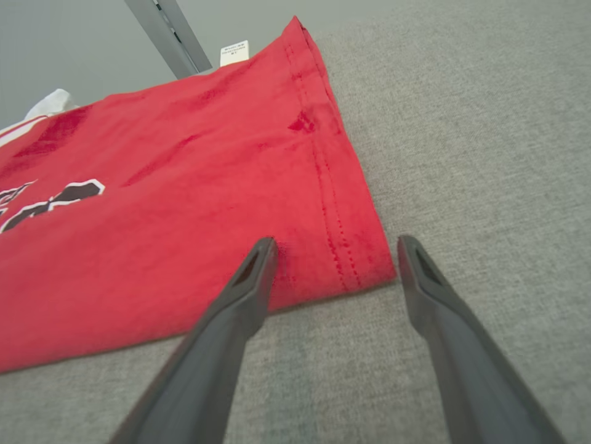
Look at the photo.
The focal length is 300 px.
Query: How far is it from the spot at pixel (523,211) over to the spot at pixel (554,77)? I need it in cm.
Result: about 9.3 cm
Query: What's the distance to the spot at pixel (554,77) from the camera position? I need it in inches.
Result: about 5.6 in
